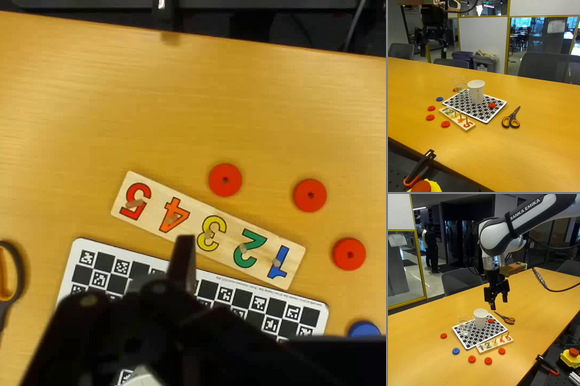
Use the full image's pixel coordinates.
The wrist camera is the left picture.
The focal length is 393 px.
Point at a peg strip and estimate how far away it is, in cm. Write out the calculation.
Location: (227, 240)
Edges: (118, 192), (296, 270)
Span in pixels = sqrt((296 - 118)^2 + (270 - 192)^2) = 194 px
Actual span ≈ 21.8 cm
Depth = focal length * actual span / span in pixels = 393 * 21.8 / 194 = 44.2 cm
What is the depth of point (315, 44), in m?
0.46
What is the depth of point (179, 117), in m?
0.44
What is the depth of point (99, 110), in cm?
43.7
